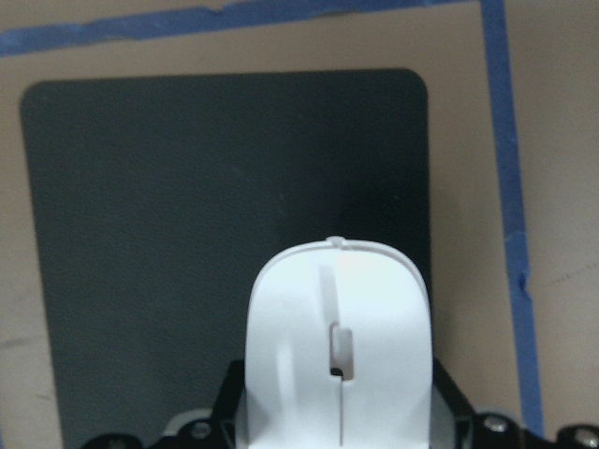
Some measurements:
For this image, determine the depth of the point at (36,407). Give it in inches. about 7.6 inches
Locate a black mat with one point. (186,234)
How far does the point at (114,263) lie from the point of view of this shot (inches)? about 7.4 inches
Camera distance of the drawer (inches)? not in this picture
